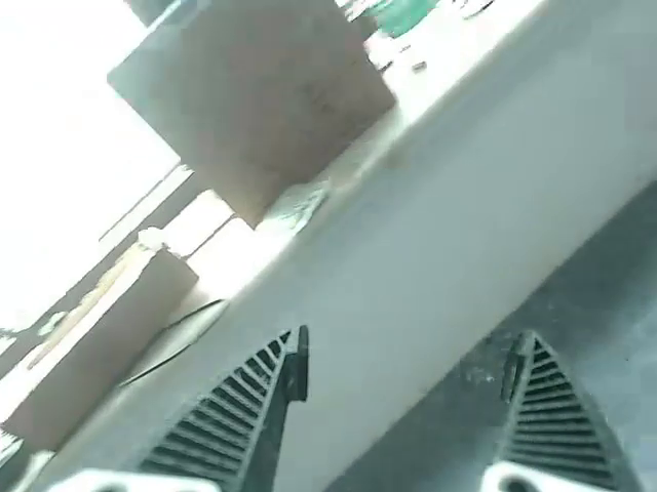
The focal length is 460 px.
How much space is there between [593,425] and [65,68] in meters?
0.99

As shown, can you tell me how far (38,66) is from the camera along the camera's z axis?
32.38 inches

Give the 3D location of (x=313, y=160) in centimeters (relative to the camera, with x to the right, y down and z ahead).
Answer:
(-3.0, -9.0, 48.3)

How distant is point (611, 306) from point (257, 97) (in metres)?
0.39

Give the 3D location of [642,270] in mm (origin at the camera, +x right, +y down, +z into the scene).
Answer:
(290, 23, 449)

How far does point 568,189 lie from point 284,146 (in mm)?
296

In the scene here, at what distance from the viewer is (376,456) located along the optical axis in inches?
19.61

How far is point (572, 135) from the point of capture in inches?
18.09

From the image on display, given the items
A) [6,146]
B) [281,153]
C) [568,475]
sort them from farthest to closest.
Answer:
1. [6,146]
2. [281,153]
3. [568,475]

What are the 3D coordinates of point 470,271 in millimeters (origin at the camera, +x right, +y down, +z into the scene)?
(132, 26, 477)

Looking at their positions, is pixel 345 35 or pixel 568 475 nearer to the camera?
pixel 568 475

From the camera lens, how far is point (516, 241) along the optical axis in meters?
0.48

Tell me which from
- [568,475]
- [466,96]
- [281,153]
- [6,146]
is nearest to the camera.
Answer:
[568,475]

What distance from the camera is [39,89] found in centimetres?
83.6

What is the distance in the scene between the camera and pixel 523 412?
0.09 meters

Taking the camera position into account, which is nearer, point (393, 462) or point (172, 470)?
point (172, 470)

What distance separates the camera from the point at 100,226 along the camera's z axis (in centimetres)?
93.8

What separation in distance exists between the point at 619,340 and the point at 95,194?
91.0 centimetres

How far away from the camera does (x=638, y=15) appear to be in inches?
17.18

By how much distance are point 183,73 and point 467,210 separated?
293 millimetres

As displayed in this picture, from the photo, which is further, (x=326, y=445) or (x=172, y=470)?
(x=326, y=445)

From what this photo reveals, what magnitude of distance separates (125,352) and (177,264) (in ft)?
0.31

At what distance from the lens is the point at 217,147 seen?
45.3 cm
